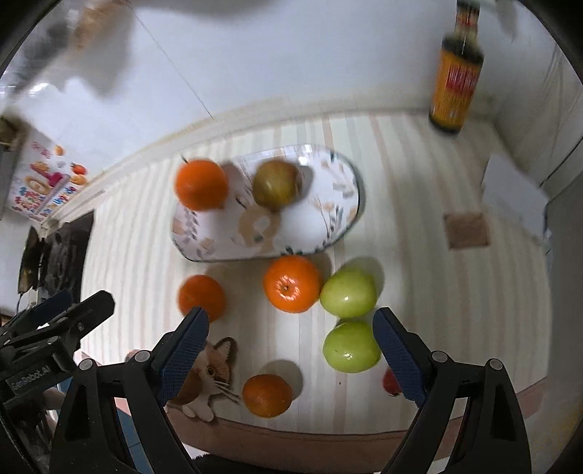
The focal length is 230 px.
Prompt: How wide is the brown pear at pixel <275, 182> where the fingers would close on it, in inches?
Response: 2.4

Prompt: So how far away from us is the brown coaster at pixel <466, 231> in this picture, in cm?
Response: 24.0

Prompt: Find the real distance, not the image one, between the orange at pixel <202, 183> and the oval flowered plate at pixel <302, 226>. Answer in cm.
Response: 14.7

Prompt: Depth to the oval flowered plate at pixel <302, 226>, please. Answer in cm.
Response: 29.3

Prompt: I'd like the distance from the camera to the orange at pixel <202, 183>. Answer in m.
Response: 0.281

